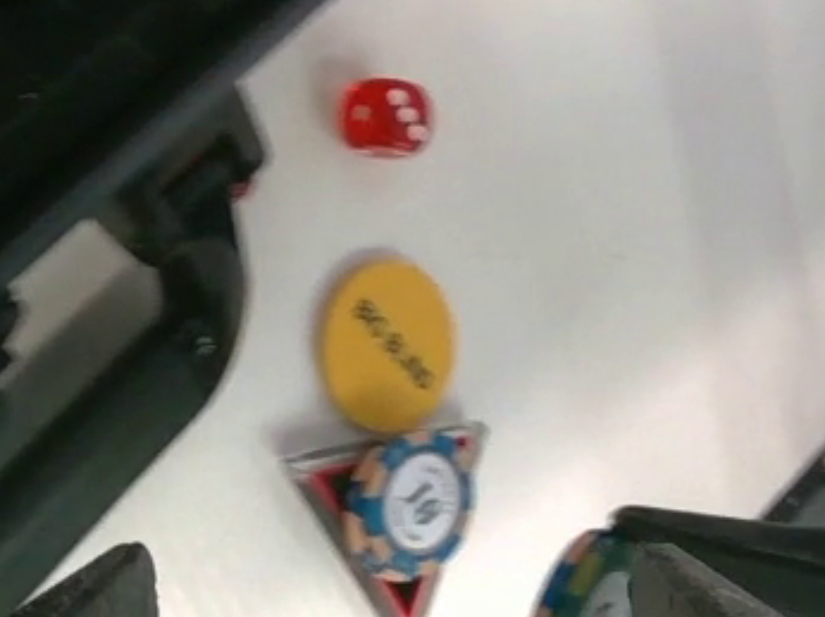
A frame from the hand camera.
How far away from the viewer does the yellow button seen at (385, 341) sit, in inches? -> Close to 11.2 inches.
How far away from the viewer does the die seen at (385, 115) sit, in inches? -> Close to 10.4 inches.
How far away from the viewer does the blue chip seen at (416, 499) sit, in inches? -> Close to 11.1 inches.
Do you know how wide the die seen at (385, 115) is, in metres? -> I'd put it at 0.025 metres.
